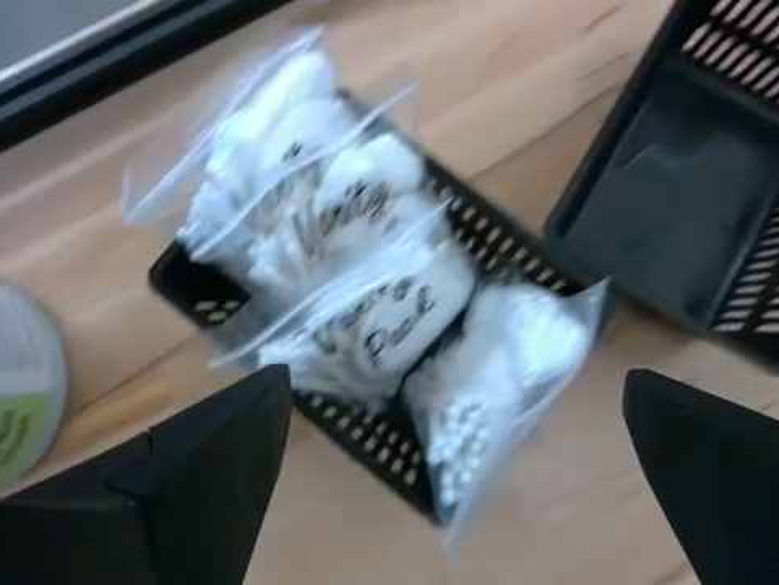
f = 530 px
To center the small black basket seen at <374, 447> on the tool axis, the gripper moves 2.6 centimetres to the left and 7.3 centimetres down.
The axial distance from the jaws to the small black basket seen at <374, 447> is 8.1 centimetres.
